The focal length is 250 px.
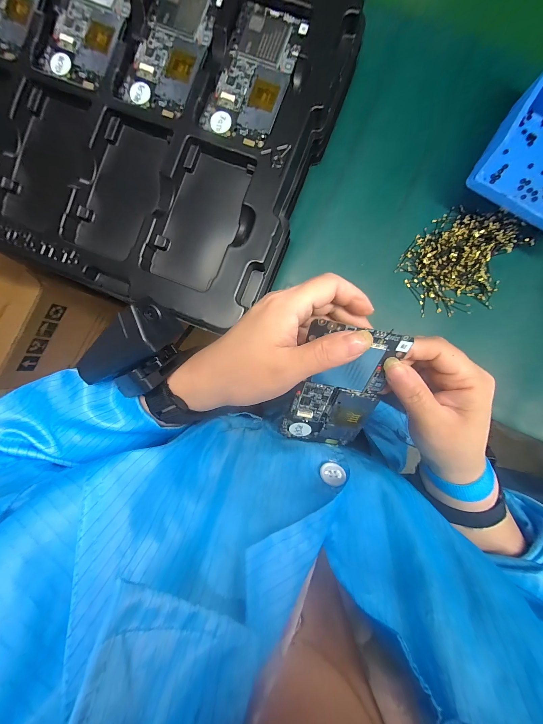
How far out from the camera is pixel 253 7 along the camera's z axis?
238 millimetres

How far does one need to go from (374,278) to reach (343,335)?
0.180 m

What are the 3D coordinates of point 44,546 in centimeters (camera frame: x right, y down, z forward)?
(-9.5, 7.7, 10.7)

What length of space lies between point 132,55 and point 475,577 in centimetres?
51.0

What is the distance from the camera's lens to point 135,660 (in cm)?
8.8

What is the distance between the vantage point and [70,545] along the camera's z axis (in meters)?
0.111

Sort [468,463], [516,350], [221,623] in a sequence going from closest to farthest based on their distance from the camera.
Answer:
[221,623] → [468,463] → [516,350]

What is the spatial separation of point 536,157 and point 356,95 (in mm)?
198

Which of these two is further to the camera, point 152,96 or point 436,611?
point 152,96

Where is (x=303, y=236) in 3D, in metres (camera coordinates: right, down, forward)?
(0.036, -0.141, 0.285)

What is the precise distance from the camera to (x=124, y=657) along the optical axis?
0.085m

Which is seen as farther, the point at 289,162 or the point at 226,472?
the point at 289,162

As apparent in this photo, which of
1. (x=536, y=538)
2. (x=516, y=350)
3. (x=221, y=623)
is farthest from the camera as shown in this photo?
(x=516, y=350)

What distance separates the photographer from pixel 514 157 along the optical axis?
0.265 meters

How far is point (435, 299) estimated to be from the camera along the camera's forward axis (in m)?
0.276

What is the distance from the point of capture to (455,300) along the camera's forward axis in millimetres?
275

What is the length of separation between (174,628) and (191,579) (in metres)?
0.025

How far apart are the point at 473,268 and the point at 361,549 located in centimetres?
29.1

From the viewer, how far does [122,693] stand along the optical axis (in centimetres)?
8.3

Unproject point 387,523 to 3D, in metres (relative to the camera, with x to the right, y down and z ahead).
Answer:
(0.083, 0.116, 0.182)

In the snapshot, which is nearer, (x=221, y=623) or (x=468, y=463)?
(x=221, y=623)

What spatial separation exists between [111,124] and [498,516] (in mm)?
494

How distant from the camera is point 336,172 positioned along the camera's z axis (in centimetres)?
28.1
